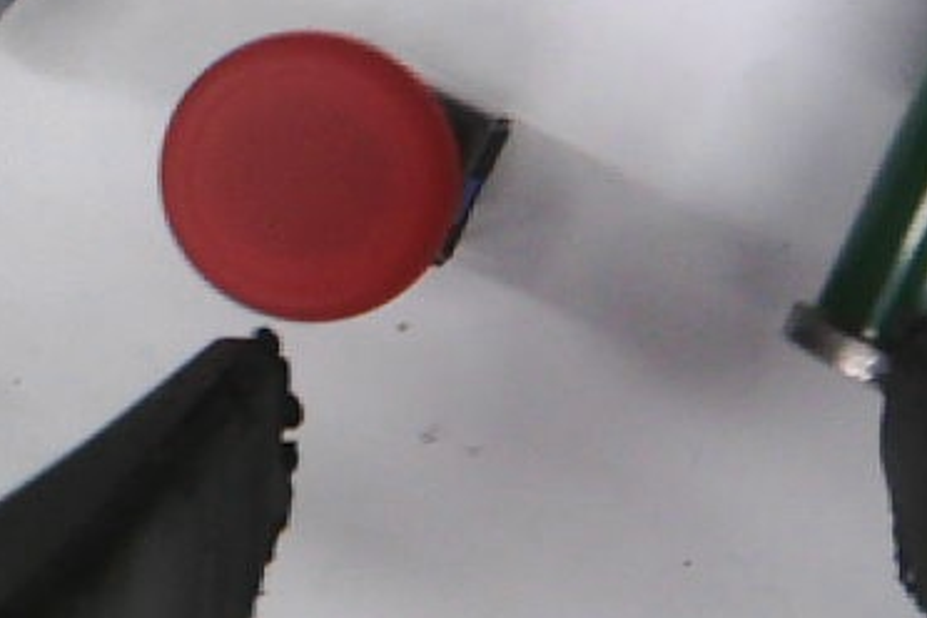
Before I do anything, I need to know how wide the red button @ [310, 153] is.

approximately 38 mm

